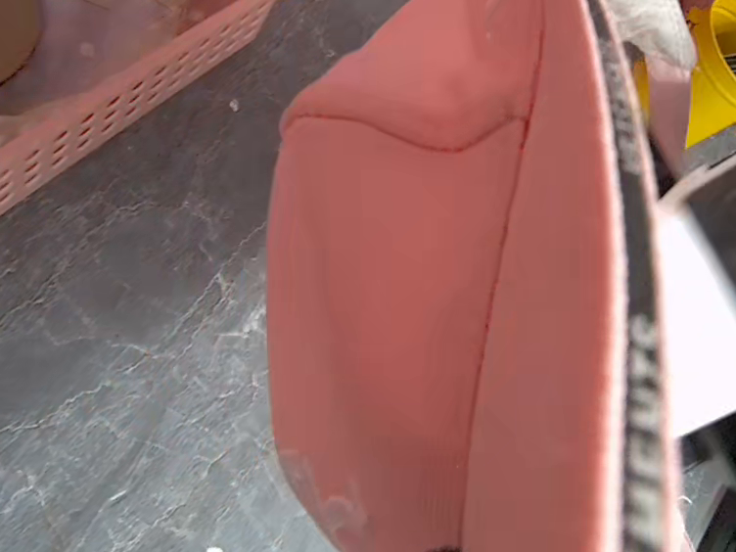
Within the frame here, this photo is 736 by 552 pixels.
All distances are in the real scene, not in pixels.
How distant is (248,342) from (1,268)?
125mm

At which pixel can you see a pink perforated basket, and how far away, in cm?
[164,63], 34.6 cm

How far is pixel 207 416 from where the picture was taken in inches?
15.14

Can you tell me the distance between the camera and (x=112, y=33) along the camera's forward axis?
38.9 cm

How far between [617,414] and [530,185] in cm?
3.3

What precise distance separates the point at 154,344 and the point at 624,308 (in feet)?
1.144

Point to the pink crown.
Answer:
[410, 254]

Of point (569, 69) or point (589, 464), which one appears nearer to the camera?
point (589, 464)

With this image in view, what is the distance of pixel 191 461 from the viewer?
377 mm

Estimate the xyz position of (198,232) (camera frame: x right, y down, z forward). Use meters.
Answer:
(-0.095, -0.026, 0.405)

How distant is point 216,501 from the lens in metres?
0.378

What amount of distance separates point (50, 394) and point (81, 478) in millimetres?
41

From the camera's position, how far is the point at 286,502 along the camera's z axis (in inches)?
15.34

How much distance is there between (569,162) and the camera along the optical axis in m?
0.077

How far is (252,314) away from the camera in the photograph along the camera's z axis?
0.406 meters

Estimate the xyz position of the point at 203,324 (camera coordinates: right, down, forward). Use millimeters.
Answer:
(-88, 23, 395)

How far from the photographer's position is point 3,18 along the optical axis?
0.365 metres
